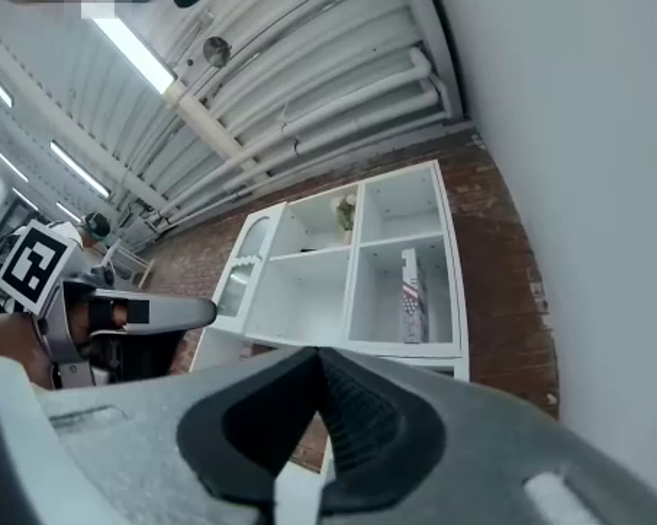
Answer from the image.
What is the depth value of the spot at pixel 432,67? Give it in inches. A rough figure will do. About 38 in
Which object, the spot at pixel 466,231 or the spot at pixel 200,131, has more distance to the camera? The spot at pixel 200,131
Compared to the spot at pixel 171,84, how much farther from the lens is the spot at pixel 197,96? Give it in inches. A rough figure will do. About 17 in
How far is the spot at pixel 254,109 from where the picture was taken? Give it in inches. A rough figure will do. About 63 in
